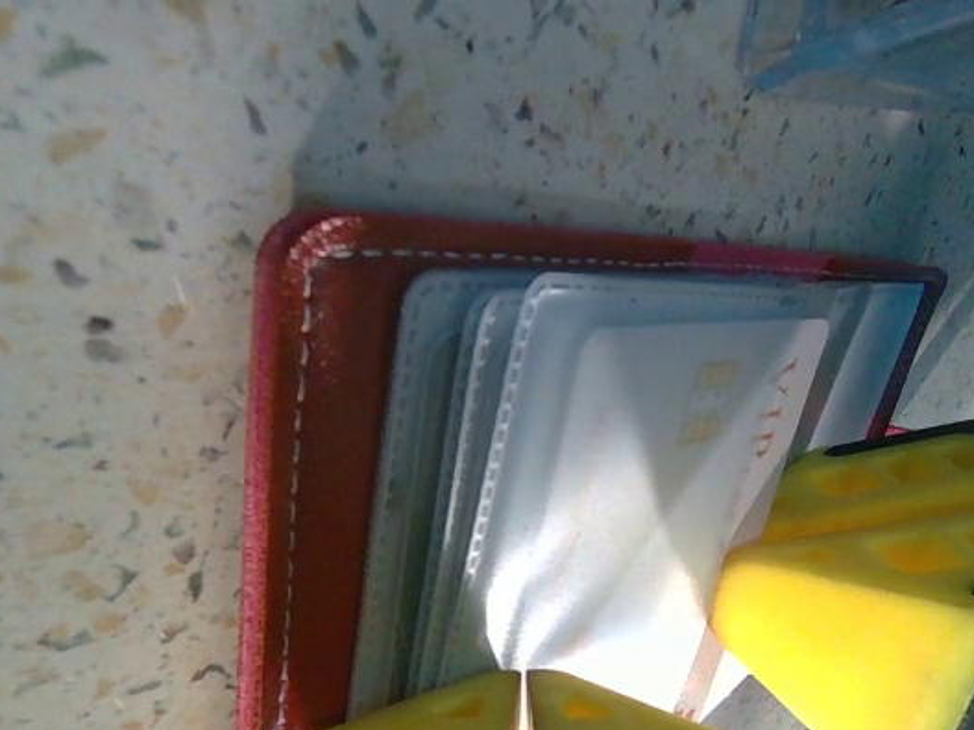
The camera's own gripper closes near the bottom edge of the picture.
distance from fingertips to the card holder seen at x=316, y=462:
4.7 cm
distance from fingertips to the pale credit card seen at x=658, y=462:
3.6 cm
